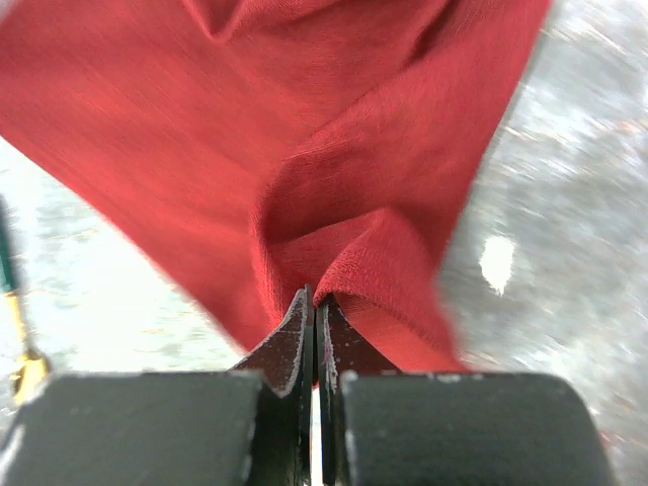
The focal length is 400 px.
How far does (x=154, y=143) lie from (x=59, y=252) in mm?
145

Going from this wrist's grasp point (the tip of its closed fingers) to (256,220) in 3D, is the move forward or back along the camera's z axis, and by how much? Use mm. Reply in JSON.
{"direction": "forward", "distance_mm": 86}

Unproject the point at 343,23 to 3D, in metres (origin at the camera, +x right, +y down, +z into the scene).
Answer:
(0.012, -0.119, 0.213)

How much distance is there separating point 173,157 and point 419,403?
0.257 metres

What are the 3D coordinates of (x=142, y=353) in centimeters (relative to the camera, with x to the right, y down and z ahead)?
(-14.2, 8.6, 31.0)

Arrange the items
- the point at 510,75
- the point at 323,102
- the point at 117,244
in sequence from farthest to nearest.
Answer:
the point at 117,244 > the point at 323,102 > the point at 510,75

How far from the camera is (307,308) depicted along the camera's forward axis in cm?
12.2

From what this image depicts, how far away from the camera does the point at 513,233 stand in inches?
8.37

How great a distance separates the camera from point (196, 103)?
9.76 inches

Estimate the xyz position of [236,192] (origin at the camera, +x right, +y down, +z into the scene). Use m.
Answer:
(-0.054, -0.032, 0.251)

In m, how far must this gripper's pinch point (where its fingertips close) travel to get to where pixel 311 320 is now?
0.037

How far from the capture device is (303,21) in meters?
0.218

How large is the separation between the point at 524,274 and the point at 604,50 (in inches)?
4.56

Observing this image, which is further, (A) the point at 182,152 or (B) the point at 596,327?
(A) the point at 182,152

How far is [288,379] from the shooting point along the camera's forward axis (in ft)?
0.233

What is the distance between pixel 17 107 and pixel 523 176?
326 mm

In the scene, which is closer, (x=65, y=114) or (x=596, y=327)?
(x=596, y=327)

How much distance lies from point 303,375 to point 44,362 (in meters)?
0.372

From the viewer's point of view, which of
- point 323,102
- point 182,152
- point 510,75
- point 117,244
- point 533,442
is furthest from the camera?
point 117,244

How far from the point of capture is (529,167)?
0.206 metres

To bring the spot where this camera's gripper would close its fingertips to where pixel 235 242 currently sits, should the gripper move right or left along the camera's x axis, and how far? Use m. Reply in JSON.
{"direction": "left", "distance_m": 0.055}

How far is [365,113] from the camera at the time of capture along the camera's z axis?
0.691 ft

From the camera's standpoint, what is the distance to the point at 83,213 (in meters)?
0.308

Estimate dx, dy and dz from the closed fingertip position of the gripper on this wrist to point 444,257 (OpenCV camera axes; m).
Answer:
(0.072, -0.013, 0.077)

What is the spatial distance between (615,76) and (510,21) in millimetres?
56

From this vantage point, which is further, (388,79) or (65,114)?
(65,114)

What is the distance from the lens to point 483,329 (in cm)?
22.5
